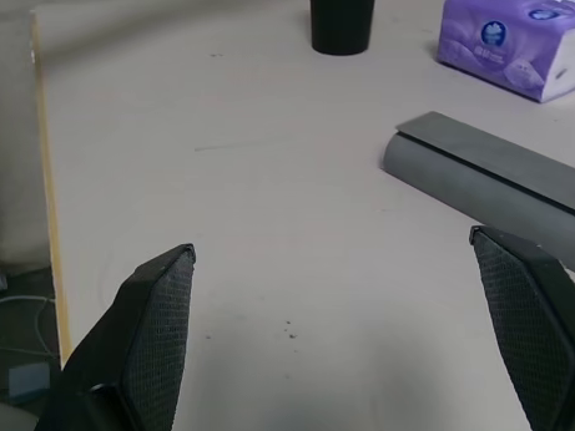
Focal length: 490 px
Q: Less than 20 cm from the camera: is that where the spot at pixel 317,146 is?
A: Nope
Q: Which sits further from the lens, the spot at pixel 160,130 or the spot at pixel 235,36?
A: The spot at pixel 235,36
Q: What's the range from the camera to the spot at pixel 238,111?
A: About 42 cm
